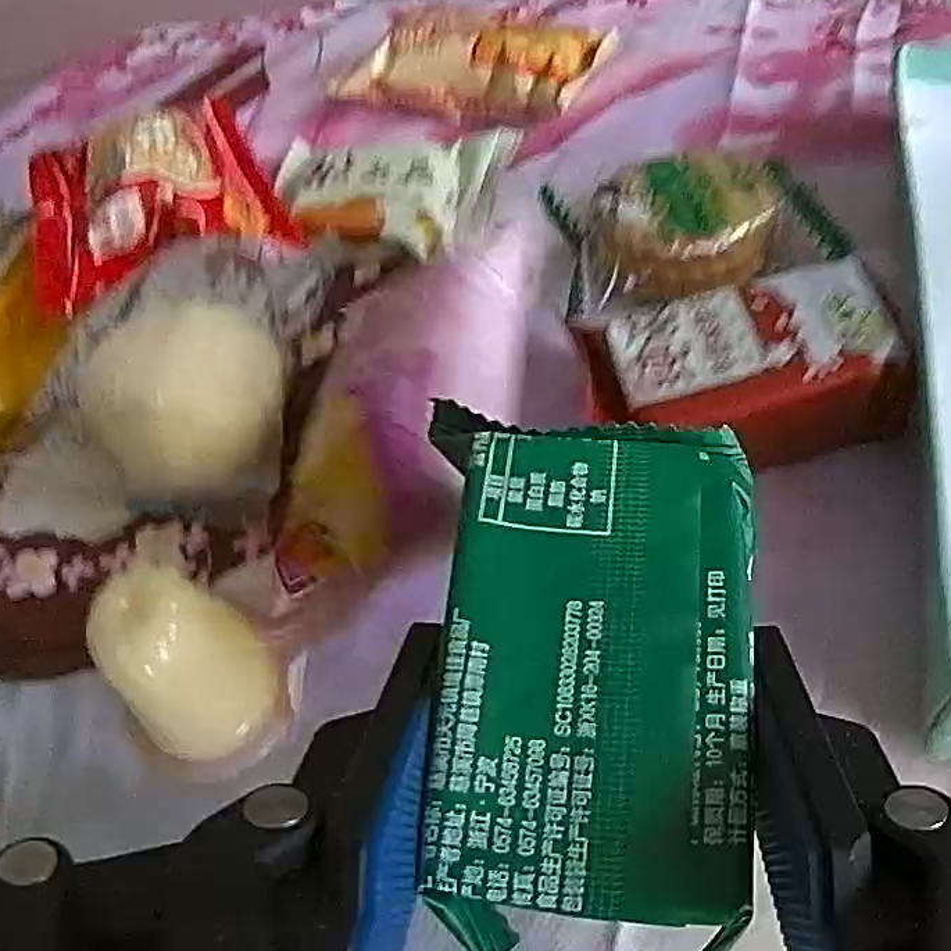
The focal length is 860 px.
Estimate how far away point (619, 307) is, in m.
0.230
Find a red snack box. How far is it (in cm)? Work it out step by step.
Position in the image: (796, 361)
Endpoints: (595, 416), (901, 337)
Size in pixels = √((901 - 595)² + (416 - 337)²) = 316 px
Actual size ≈ 7.1 cm
Depth = focal length × actual size / size in pixels = 860 × 7.1 / 316 = 19.3 cm
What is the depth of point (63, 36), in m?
0.582
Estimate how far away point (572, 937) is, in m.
0.132
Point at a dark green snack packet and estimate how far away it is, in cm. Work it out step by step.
Position in the image: (596, 680)
Endpoints: (441, 687), (751, 693)
Size in pixels = √((751 - 441)² + (693 - 687)²) = 310 px
Actual size ≈ 3.9 cm
Depth = focal length × actual size / size in pixels = 860 × 3.9 / 310 = 10.8 cm
